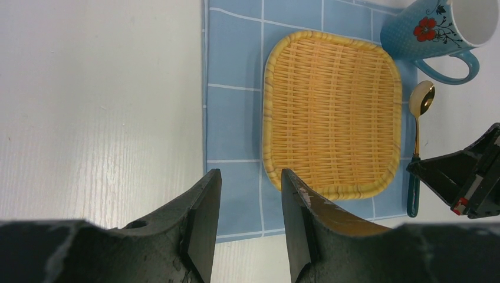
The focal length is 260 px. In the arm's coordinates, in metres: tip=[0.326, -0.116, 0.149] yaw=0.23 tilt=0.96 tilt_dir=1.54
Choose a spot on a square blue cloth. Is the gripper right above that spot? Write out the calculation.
Square blue cloth: at (247, 23)
Going straight down, the gripper lands at: (209, 163)
Offset right in the image ≈ 0.042 m
Offset up in the image ≈ 0.159 m
Image right, in the arm's axes = (cos(yaw), sin(yaw)) = (cos(0.23), sin(0.23)) = (0.974, 0.228)
Image up, in the arm's axes = (-sin(yaw), cos(yaw)) = (-0.228, 0.974)
Move = offset right · image right + offset up · image up = 0.042 · (0.974, 0.228) + 0.159 · (-0.228, 0.974) = (0.005, 0.164) m
Target = tip + move = (0.326, -0.116) + (0.005, 0.164) = (0.331, 0.048) m
Distance to move = √(0.005² + 0.164²) = 0.164 m
Lined up (within 0.02 m)? 0.164 ≥ 0.02, so no
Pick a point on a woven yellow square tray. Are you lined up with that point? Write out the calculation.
Woven yellow square tray: at (332, 129)
Going straight down, the gripper lands at: (209, 163)
Offset right in the image ≈ 0.155 m
Offset up in the image ≈ 0.040 m
Image right, in the arm's axes = (cos(yaw), sin(yaw)) = (cos(0.23), sin(0.23)) = (0.974, 0.228)
Image up, in the arm's axes = (-sin(yaw), cos(yaw)) = (-0.228, 0.974)
Move = offset right · image right + offset up · image up = 0.155 · (0.974, 0.228) + 0.040 · (-0.228, 0.974) = (0.142, 0.074) m
Target = tip + move = (0.326, -0.116) + (0.142, 0.074) = (0.468, -0.042) m
Distance to move = √(0.142² + 0.074²) = 0.160 m
Lined up (within 0.02 m)? 0.160 ≥ 0.02, so no
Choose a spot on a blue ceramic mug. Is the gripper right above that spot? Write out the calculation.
Blue ceramic mug: at (440, 28)
Going straight down, the gripper lands at: (209, 163)
Offset right in the image ≈ 0.232 m
Offset up in the image ≈ 0.144 m
Image right, in the arm's axes = (cos(yaw), sin(yaw)) = (cos(0.23), sin(0.23)) = (0.974, 0.228)
Image up, in the arm's axes = (-sin(yaw), cos(yaw)) = (-0.228, 0.974)
Move = offset right · image right + offset up · image up = 0.232 · (0.974, 0.228) + 0.144 · (-0.228, 0.974) = (0.193, 0.193) m
Target = tip + move = (0.326, -0.116) + (0.193, 0.193) = (0.519, 0.077) m
Distance to move = √(0.193² + 0.193²) = 0.273 m
Lined up (within 0.02 m)? 0.273 ≥ 0.02, so no
